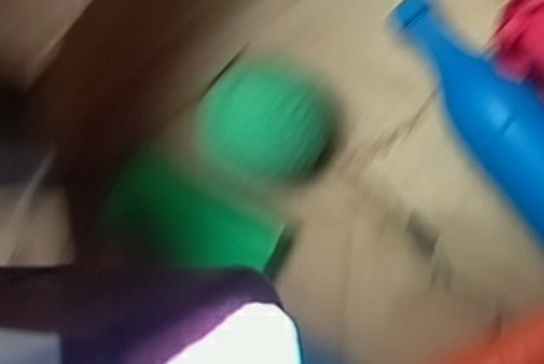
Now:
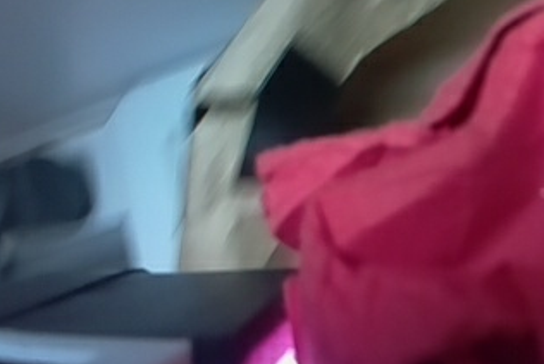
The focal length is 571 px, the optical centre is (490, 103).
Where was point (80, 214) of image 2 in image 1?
out of view
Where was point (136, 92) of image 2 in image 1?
out of view
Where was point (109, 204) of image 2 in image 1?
out of view
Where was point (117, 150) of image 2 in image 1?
out of view
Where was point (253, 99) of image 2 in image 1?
out of view
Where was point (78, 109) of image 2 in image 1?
out of view
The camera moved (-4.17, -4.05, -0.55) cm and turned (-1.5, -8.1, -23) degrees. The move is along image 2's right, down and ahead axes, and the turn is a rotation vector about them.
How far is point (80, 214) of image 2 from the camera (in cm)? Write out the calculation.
Same point in image 1: out of view, so can't triangulate
Depth by eye ≈ 24.7 cm
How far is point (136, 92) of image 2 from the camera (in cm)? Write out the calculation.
Same point in image 1: out of view, so can't triangulate
Depth by eye ≈ 24.2 cm
